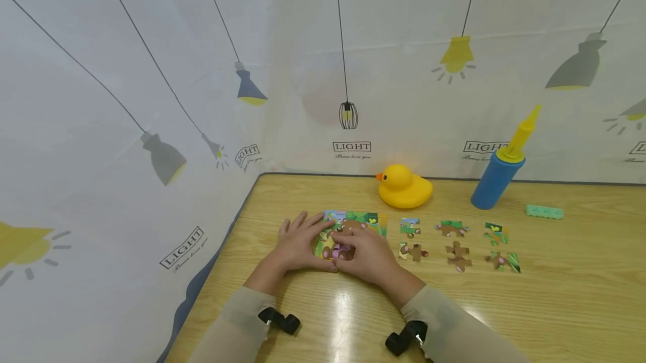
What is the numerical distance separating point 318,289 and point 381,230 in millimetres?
192

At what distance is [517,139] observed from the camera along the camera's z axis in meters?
0.420

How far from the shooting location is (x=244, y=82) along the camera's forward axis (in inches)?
20.55

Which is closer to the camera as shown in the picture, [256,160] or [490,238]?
[490,238]

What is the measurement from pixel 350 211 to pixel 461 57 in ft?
1.299

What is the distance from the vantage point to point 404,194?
572 millimetres

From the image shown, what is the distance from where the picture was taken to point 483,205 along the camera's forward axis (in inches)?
21.72

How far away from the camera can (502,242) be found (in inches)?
19.80

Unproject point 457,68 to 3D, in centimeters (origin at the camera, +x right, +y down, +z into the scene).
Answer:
(23.3, -21.7, 43.7)

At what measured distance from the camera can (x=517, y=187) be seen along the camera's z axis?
1.894 feet

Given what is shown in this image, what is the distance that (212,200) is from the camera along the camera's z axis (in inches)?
20.61

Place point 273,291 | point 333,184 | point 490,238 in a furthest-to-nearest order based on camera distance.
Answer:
point 333,184 > point 490,238 > point 273,291

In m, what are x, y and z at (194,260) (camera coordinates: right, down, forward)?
(-0.253, 0.172, 0.500)

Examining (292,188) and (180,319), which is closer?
(180,319)

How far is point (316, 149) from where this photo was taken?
642 mm

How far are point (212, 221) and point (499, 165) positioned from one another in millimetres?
580

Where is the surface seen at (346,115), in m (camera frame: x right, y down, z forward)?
(0.053, -0.160, 0.548)

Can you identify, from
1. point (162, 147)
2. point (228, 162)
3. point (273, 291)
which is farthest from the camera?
point (228, 162)

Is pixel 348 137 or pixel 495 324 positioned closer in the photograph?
pixel 495 324

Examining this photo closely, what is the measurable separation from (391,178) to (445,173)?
0.155m

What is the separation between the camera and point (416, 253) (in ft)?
1.676

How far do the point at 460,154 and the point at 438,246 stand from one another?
233 millimetres

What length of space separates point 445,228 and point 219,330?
0.473m
